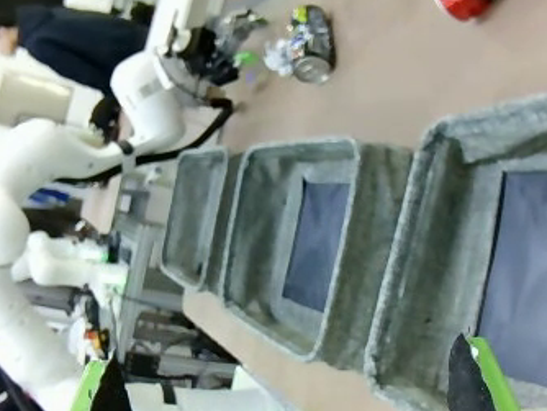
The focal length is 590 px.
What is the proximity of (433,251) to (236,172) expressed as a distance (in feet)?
1.420

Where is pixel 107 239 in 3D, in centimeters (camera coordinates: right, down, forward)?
(-76.7, 15.9, 268.3)

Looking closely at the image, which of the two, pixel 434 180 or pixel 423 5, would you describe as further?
pixel 423 5

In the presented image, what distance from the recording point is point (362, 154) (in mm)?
545

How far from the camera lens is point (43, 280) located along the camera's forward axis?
235.5 centimetres

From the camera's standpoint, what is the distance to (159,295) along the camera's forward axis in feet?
8.141

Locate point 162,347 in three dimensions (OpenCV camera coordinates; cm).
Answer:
(-49.8, 64.3, 261.5)

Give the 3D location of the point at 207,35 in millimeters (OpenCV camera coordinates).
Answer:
(-117, -300, 1020)

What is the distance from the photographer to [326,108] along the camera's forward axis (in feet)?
2.600

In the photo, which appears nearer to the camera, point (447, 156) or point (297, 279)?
point (447, 156)

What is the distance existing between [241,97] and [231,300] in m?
0.486

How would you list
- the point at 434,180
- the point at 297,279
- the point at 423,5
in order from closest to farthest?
1. the point at 434,180
2. the point at 423,5
3. the point at 297,279

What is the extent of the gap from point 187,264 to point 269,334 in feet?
1.624

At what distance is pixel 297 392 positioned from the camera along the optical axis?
71.0 centimetres

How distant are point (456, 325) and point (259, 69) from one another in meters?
0.722

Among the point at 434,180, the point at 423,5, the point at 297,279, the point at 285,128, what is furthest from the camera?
the point at 285,128

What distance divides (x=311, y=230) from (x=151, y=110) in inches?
20.06

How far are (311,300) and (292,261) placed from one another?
0.083 meters

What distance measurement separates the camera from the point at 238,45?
1023mm

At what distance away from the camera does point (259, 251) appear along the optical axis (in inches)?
31.67

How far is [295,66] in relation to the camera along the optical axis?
796 millimetres

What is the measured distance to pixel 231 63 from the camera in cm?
103.6

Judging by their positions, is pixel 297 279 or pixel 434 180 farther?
pixel 297 279
